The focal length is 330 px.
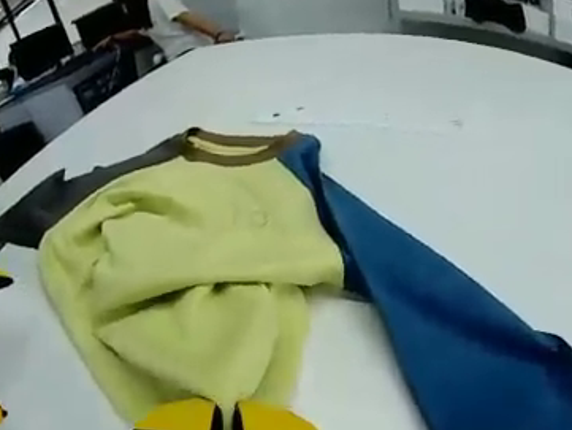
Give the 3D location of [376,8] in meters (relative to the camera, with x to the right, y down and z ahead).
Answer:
(0.721, -1.474, 2.025)

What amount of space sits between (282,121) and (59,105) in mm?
1982

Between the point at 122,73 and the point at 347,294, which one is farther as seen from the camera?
the point at 122,73

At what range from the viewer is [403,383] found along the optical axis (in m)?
0.15

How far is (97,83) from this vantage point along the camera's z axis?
5.796 feet

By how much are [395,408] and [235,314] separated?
98 mm

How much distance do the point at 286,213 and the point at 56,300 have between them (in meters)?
0.20

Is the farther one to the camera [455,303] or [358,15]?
[358,15]

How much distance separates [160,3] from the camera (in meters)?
1.57

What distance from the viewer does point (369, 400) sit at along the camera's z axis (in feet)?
0.49

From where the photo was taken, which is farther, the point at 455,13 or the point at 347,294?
the point at 455,13

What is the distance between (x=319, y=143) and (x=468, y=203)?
15.2cm

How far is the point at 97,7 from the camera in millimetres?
2677

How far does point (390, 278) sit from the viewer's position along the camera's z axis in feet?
0.61

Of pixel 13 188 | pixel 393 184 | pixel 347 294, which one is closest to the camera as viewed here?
pixel 347 294

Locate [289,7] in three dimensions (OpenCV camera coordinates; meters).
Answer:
(0.102, -1.549, 2.160)

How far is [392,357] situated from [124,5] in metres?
2.20

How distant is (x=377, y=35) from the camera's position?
30.67 inches

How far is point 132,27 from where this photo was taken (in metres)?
1.77

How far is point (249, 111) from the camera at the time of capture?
44.8cm

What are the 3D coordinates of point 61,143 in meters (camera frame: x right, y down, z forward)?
(-0.425, -0.151, 0.531)

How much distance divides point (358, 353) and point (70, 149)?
55.1 cm

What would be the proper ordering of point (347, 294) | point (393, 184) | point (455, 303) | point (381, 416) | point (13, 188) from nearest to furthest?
point (381, 416)
point (455, 303)
point (347, 294)
point (393, 184)
point (13, 188)
